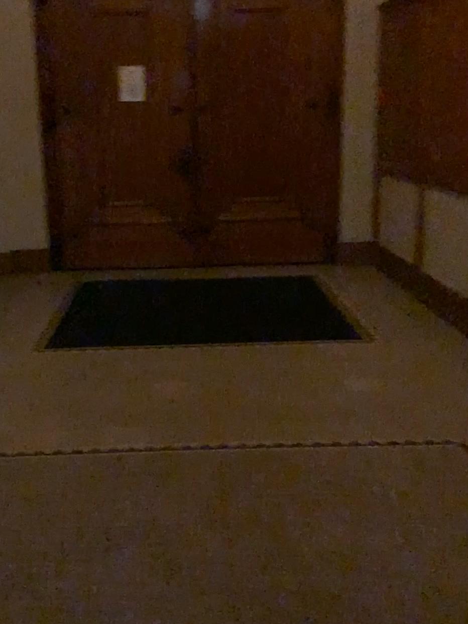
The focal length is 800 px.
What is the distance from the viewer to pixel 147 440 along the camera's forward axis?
3.53 metres

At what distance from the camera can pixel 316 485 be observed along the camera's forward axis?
311cm

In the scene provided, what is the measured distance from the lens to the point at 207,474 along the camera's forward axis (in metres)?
3.20

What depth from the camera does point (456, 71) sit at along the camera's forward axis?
4.74 m

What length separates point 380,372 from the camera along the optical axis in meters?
4.39

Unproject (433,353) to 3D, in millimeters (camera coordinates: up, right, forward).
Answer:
(-236, 1146, 4709)

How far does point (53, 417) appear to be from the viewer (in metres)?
3.79

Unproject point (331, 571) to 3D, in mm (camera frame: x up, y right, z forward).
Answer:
(-804, 301, 2540)

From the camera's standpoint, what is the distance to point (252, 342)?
495 centimetres

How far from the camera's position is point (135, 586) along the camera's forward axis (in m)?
2.45

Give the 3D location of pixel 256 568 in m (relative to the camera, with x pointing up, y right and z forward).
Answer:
(-0.80, 0.07, 2.56)

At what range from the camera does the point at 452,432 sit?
3.60 m
